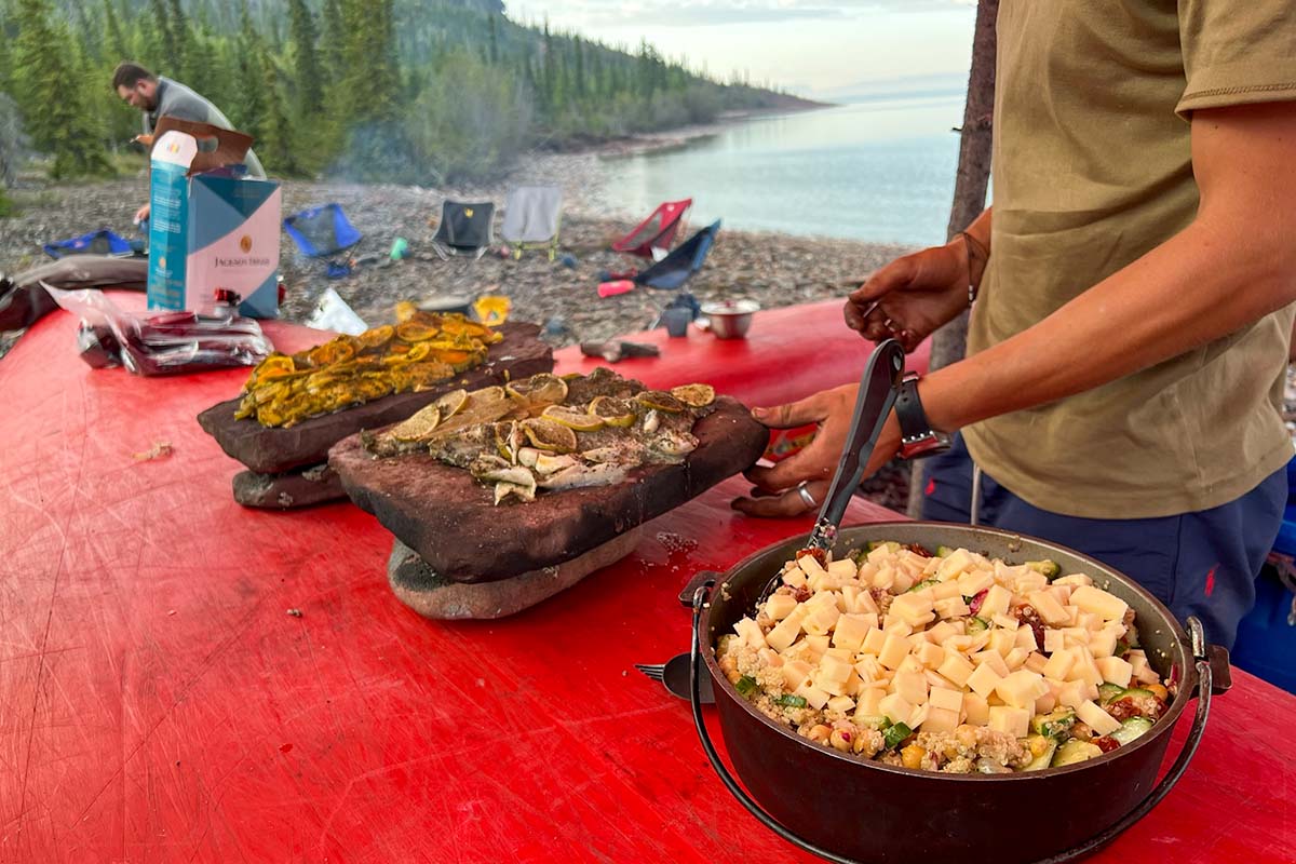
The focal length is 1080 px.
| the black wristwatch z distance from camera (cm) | 85.3 |
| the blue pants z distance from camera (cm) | 92.4 |
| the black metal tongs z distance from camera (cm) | 77.1 |
